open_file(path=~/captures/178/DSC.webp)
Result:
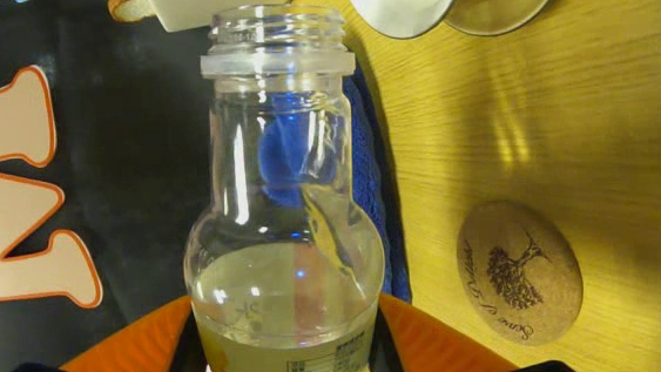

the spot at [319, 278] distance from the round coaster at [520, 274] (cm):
11.2
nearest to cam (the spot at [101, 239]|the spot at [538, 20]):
spot at [538, 20]
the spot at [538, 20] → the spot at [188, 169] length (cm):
44.0
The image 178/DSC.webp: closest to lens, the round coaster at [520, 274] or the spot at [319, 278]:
spot at [319, 278]
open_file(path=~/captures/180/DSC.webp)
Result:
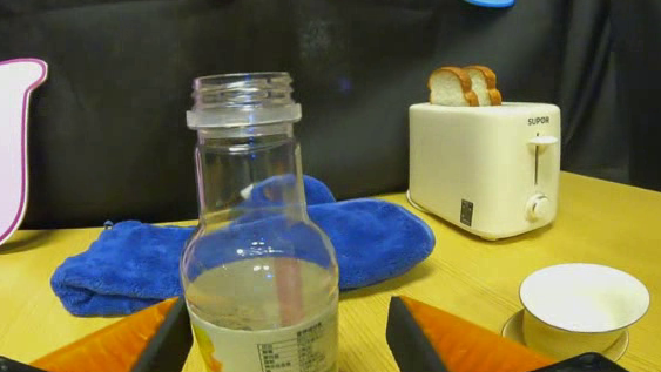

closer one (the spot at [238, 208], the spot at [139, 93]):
spot at [238, 208]
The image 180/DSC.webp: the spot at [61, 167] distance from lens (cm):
40.7
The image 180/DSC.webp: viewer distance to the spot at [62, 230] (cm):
43.2
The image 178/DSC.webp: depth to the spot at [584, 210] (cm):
11.8
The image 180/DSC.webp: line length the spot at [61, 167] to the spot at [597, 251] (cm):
65.3
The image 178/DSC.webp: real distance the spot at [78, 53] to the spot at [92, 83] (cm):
5.8
